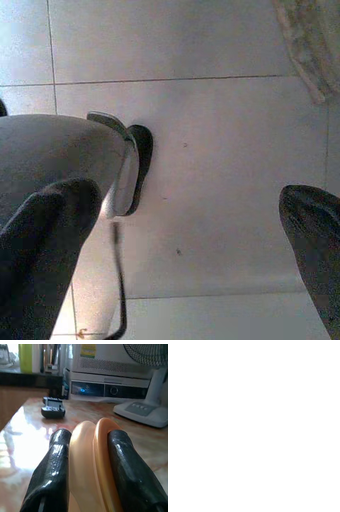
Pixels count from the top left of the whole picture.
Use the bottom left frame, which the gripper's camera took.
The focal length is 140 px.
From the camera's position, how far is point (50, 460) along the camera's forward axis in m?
0.07

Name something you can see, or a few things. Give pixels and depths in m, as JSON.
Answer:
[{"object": "plate", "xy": [94, 459], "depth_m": 0.077}]

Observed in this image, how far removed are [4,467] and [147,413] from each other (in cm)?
51.9

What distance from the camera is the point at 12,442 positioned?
34.4 cm

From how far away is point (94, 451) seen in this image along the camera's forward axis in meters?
0.08

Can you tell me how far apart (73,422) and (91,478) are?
1.388 ft

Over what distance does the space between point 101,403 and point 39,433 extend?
1.482ft

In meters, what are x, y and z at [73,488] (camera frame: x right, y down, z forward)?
(-0.006, 0.033, 0.077)

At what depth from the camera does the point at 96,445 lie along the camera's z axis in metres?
0.08

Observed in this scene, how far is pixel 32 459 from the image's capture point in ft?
0.99

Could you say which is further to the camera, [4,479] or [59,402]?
[59,402]

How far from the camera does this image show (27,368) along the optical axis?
902 mm

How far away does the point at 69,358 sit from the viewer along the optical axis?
805 mm

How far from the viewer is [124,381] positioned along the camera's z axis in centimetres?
81.1

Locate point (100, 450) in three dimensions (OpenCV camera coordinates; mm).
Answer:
(9, 12, 78)

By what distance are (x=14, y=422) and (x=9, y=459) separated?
0.18 m

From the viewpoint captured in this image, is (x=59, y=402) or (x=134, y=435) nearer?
(x=134, y=435)

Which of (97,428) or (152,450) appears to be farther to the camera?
(152,450)
